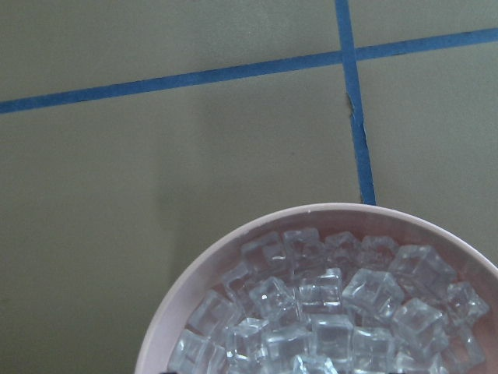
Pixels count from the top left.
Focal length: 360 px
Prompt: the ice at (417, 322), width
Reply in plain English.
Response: My estimate is 0.026 m.

